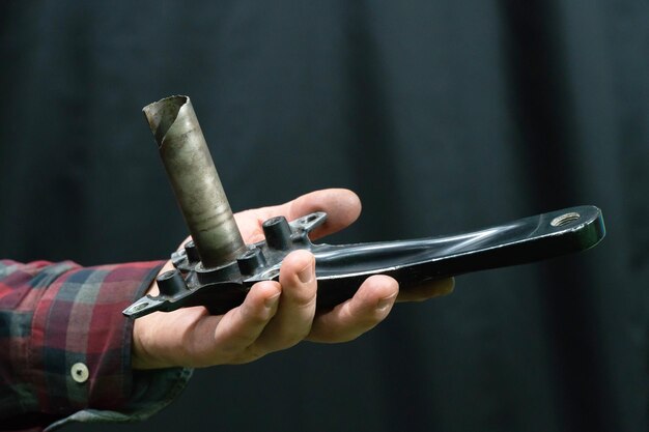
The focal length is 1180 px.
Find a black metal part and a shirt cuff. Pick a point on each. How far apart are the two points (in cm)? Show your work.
Black metal part: at (377, 260), depth ≈ 53.0 cm
Shirt cuff: at (95, 348), depth ≈ 61.9 cm
Gap across the image ≈ 15.2 cm
Depth gap = 61.9 − 53.0 = 8.9 cm
Straight-line distance = √(gap across the image² + depth gap²) = √(15.2² + 8.9²) = 17.6 cm
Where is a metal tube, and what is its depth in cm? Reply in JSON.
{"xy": [194, 181], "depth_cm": 53.1}
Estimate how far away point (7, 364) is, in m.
0.628
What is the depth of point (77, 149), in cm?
80.9
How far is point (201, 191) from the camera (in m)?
0.533
